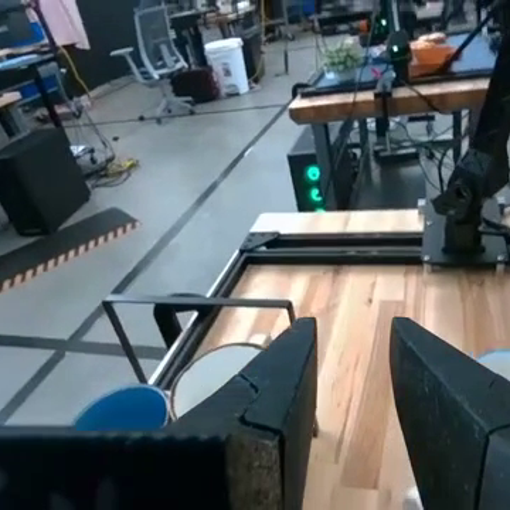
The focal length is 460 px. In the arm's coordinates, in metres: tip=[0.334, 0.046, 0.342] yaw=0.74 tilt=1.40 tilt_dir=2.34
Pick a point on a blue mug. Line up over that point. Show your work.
Blue mug: at (133, 408)
Where the gripper would land: below the picture
Gap right in the picture ≈ -0.210 m
Gap up in the picture ≈ 0.193 m
Picture right, in the arm's axes = (cos(yaw), sin(yaw)) = (cos(0.74), sin(0.74)) = (0.738, 0.674)
Picture up, in the arm's axes = (-sin(yaw), cos(yaw)) = (-0.674, 0.738)
Move = gap right × picture right + gap up × picture up = -0.210 × (0.738, 0.674) + 0.193 × (-0.674, 0.738) = (-0.285, 0.001) m
New position = tip + move = (0.334, 0.046) + (-0.285, 0.001) = (0.049, 0.047) m
Length of the move = √((-0.285)² + 0.001²) = 0.285 m
Lined up already (within 0.02 m)? 0.285 ≥ 0.02, so no
